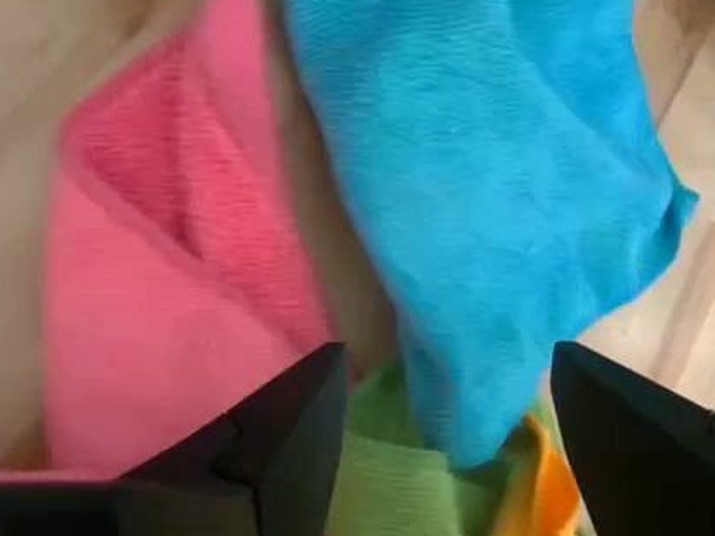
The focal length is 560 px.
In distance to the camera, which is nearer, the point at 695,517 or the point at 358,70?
the point at 695,517

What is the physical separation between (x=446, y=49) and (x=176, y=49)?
8.0cm

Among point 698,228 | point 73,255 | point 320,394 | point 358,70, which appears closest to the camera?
point 320,394

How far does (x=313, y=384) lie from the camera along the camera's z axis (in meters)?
0.084

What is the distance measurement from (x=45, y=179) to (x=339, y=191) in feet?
0.275

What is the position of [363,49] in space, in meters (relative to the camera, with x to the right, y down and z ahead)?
(0.002, -0.066, 0.169)

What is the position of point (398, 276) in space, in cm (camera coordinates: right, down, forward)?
(1.3, 0.3, 17.0)

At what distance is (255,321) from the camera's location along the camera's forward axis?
0.162 metres

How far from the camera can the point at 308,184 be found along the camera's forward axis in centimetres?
18.6

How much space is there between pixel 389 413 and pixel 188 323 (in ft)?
0.215

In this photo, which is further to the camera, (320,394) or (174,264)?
(174,264)

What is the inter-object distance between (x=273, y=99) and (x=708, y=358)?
265 millimetres

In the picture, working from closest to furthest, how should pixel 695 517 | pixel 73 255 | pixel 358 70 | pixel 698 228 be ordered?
pixel 695 517 → pixel 73 255 → pixel 358 70 → pixel 698 228

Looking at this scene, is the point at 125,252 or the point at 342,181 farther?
the point at 342,181

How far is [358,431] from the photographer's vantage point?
16.0 centimetres

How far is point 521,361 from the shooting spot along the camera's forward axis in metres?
0.183

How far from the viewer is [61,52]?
0.155 meters

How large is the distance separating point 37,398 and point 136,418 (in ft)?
0.086

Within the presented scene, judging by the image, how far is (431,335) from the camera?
17.1cm

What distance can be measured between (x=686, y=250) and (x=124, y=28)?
0.889 feet

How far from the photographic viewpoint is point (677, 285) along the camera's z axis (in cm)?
27.7

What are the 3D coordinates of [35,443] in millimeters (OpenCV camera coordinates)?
(-83, 45, 152)

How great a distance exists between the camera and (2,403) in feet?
0.488
